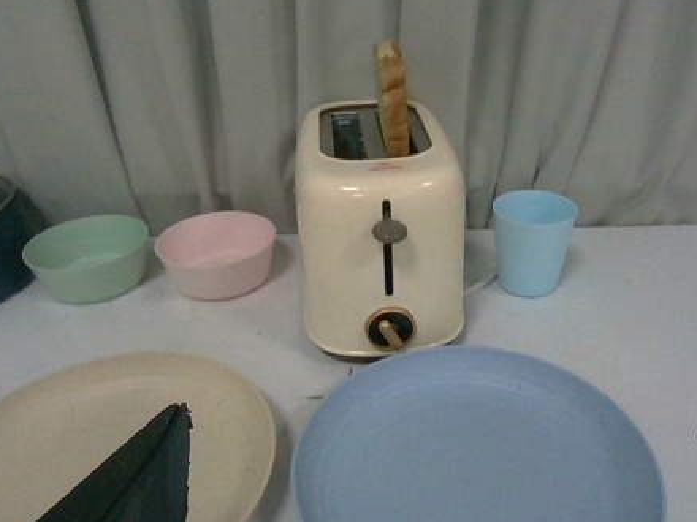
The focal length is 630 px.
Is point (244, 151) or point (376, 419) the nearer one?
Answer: point (376, 419)
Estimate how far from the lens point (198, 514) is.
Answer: 38.6 cm
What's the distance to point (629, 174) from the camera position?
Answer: 64.7 cm
